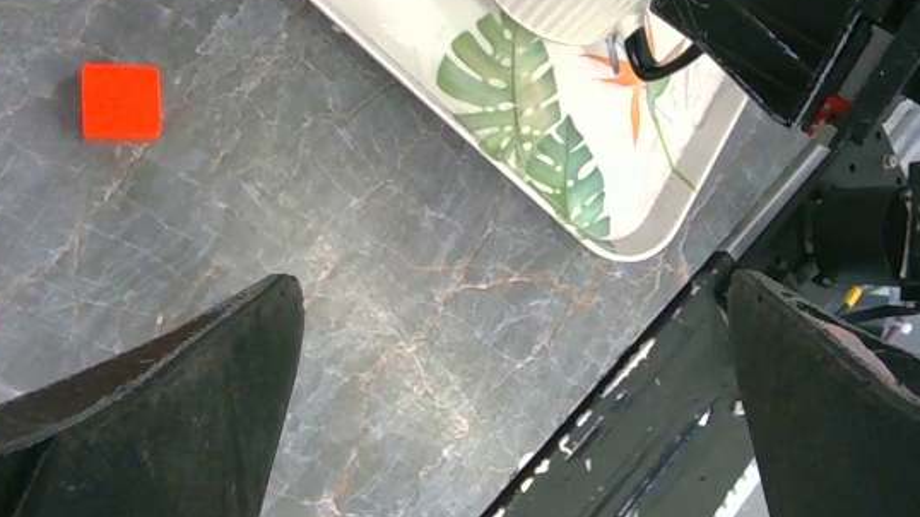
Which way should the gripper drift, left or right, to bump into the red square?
Left.
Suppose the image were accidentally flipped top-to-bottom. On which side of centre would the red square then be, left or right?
Left.
